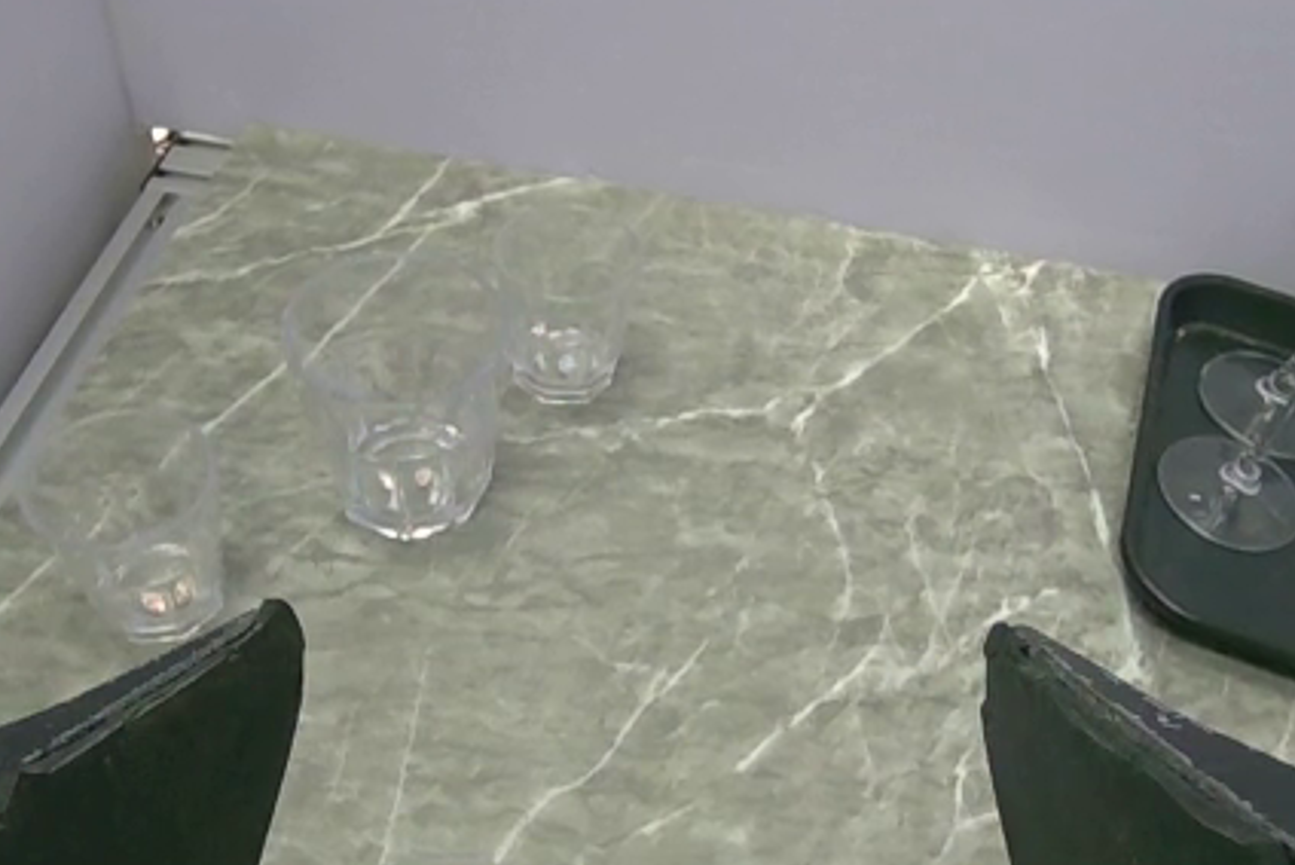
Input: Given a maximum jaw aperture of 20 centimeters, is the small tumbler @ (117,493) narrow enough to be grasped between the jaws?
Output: Yes
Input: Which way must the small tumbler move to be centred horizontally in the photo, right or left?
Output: Right
